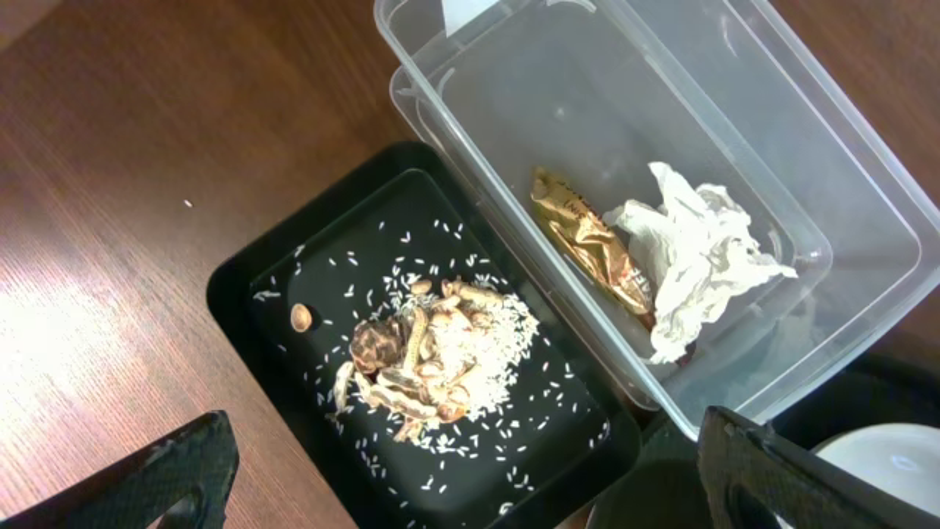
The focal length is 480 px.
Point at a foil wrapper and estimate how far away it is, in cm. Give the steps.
Position in the image: (573, 225)
Edge pixels: (533, 185), (653, 305)
Apparent span = √((653 − 533)² + (305 − 185)²) = 170 px
Real span ≈ 11.5 cm
Depth = focal length × real span / apparent span = 480 × 11.5 / 170 = 32.5 cm
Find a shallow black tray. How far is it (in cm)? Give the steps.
Position in the image: (400, 193)
Edge pixels: (308, 452), (536, 289)
Apparent span = √((536 − 308)² + (452 − 289)²) = 280 px
Real span ≈ 20.0 cm
Depth = focal length × real span / apparent span = 480 × 20.0 / 280 = 34.3 cm
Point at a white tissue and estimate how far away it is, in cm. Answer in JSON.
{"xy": [699, 257], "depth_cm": 31.2}
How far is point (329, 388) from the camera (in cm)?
35.2
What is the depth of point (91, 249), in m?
0.362
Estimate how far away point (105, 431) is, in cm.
35.2
